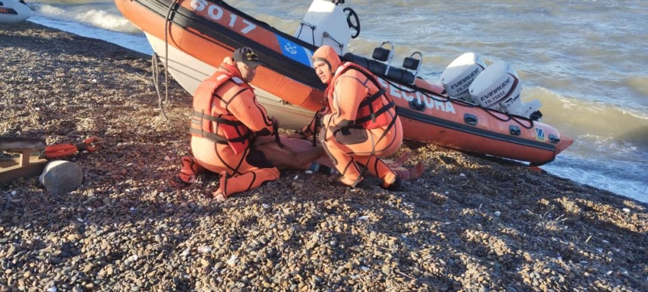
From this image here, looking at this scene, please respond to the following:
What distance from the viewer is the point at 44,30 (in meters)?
9.54

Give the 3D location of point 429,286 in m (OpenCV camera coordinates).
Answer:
(0.47, 0.62, 2.25)

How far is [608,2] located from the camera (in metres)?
14.0

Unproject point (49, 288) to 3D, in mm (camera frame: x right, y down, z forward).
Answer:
(-1138, 588, 2123)

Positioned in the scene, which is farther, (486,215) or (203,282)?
(486,215)

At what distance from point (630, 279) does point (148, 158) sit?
3.12 m

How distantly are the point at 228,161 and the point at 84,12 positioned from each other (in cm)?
1424

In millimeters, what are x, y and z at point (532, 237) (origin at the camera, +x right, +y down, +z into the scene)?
(1249, 544, 3066)

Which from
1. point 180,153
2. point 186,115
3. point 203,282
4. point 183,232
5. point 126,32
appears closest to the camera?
point 203,282

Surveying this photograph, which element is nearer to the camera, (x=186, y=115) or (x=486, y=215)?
(x=486, y=215)

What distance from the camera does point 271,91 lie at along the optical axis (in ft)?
13.5

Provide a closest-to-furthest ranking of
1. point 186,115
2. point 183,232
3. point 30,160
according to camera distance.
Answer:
1. point 183,232
2. point 30,160
3. point 186,115

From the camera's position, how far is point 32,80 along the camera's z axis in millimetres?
5641

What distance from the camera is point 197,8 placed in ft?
12.5

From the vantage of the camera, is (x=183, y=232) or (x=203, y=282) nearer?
(x=203, y=282)

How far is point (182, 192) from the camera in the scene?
10.4ft

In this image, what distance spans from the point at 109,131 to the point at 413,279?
2.97 metres

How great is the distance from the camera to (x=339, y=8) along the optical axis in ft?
14.9

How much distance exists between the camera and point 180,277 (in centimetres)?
225

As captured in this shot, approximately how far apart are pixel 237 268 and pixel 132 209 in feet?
3.00

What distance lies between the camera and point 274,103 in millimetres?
4367

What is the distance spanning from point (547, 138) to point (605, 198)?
3.01ft

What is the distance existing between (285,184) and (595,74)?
7.69 meters
